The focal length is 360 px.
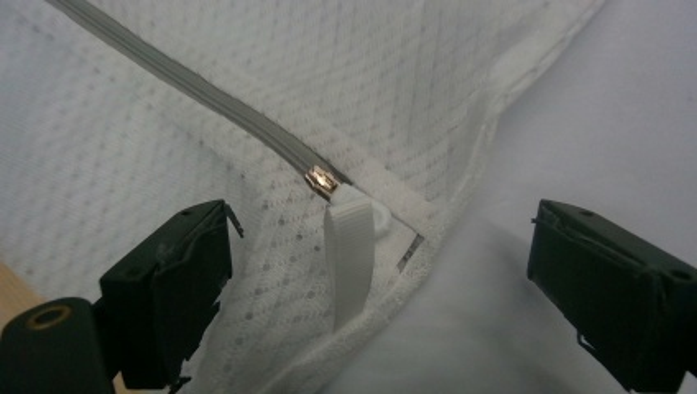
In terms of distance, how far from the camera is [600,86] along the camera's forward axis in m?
0.130

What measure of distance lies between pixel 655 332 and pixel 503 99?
91 millimetres

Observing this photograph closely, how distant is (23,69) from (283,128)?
115mm

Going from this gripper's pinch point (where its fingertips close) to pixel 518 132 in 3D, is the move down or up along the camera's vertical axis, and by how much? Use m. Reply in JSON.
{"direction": "up", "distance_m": 0.030}

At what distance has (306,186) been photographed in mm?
124

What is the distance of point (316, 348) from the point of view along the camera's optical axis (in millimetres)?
105

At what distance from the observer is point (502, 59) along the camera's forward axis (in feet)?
0.442

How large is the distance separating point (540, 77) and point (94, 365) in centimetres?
15.2

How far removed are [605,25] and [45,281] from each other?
8.69 inches

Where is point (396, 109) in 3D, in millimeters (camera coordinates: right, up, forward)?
(18, 33, 133)

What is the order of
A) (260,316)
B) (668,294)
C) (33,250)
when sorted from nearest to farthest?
(668,294) → (260,316) → (33,250)

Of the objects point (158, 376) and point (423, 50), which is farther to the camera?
point (423, 50)

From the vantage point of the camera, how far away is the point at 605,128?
12.5 centimetres

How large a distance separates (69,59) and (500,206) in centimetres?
18.2

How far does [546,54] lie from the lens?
0.133 m

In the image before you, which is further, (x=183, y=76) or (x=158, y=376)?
(x=183, y=76)

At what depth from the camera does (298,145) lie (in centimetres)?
13.1

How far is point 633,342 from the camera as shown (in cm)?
6.3

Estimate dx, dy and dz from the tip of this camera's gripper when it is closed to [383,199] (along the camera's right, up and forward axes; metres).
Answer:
(0.003, 0.006, 0.010)

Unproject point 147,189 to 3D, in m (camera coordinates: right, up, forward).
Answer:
(-0.074, 0.003, 0.131)

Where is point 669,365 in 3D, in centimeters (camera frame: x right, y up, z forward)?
(5.5, -2.9, 6.1)

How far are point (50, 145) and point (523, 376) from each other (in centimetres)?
18.5

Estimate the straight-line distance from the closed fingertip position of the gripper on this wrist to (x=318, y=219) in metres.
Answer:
0.020

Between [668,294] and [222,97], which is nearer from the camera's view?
[668,294]

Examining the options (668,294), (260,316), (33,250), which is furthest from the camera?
(33,250)

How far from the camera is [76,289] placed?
4.14 inches

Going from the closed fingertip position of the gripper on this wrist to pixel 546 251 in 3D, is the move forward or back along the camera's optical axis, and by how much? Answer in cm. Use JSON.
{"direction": "back", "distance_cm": 2.8}
